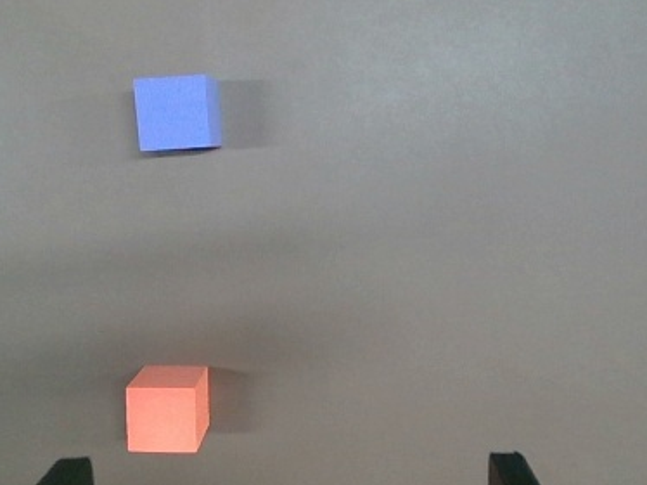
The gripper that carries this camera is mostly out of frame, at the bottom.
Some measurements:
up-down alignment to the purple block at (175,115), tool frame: 10.2 centimeters up.
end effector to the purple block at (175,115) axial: 40.4 centimeters.
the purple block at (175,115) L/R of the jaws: Left.
